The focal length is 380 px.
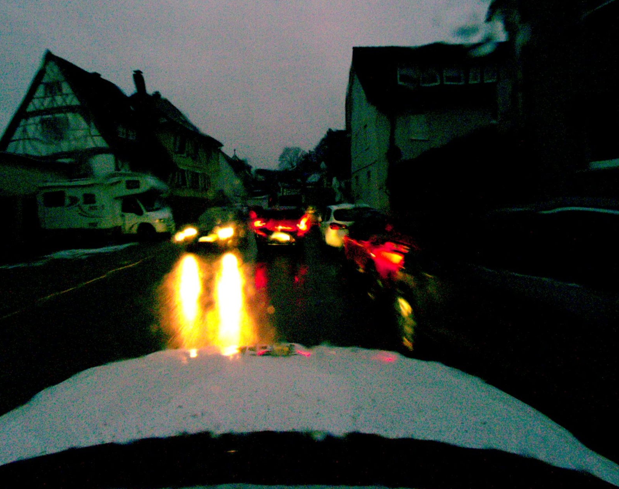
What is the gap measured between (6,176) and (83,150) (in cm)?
705

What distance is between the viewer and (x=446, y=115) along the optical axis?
66.0ft

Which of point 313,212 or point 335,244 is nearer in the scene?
point 335,244

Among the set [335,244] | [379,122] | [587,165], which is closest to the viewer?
[587,165]

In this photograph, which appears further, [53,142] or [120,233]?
[53,142]

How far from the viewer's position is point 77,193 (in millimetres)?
15146

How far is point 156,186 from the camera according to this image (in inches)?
625

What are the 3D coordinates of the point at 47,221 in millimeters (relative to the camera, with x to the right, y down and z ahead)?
(-11458, -946, 15306)

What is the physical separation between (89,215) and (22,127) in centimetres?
1176

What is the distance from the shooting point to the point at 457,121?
2023 cm

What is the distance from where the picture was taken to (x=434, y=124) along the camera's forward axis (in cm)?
2014

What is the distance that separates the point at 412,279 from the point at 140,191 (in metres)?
14.2

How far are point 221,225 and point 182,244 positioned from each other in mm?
2274

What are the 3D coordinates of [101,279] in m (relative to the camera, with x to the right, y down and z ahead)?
(-4.42, 0.75, 7.69)

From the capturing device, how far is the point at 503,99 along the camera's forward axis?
10710mm

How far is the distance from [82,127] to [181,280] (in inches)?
737

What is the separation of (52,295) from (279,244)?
21.7 feet

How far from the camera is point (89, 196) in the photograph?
15.2 meters

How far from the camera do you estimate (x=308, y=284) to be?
720 cm

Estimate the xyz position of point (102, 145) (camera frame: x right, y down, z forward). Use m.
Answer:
(-12.13, -5.66, 20.50)

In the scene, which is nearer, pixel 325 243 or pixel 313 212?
pixel 325 243

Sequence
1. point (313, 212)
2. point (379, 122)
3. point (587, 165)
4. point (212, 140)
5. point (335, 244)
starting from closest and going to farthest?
point (587, 165) → point (335, 244) → point (379, 122) → point (313, 212) → point (212, 140)

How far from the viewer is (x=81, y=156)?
809 inches
